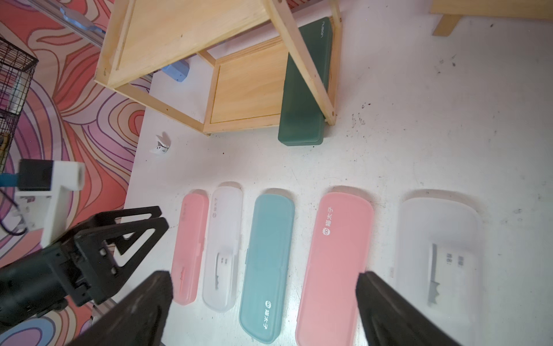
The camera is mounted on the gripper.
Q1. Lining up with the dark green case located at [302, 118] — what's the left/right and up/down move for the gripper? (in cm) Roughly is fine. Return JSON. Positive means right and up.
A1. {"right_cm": 5, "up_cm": 2}

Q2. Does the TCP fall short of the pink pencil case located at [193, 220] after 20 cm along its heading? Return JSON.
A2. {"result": true}

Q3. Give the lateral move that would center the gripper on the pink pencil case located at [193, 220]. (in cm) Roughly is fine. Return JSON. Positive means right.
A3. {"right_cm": -17}

